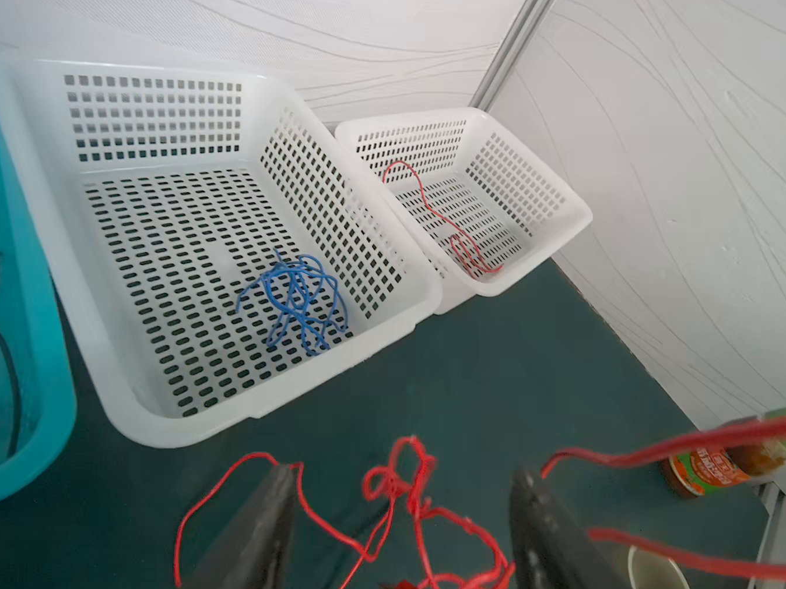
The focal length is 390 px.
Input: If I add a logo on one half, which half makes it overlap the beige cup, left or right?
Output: right
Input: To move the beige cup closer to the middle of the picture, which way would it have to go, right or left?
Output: left
